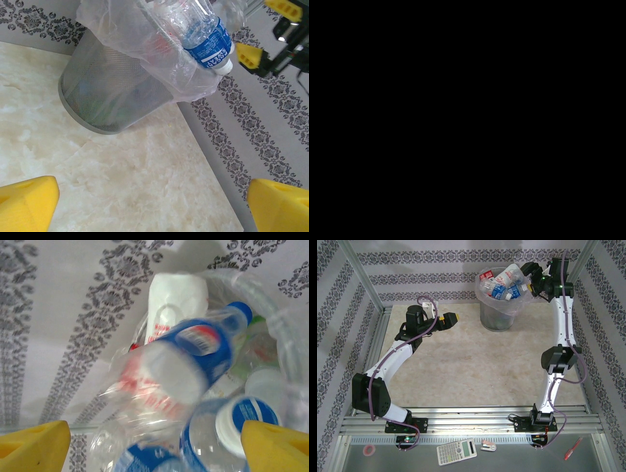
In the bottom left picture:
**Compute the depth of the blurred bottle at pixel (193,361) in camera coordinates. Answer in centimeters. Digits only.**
15.2

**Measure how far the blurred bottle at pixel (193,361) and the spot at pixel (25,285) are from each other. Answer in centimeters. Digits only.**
24.4

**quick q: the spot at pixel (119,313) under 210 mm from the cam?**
No

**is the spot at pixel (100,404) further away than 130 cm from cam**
No

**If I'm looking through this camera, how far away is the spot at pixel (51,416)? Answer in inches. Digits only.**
28.2

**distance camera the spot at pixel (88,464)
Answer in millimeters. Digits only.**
832

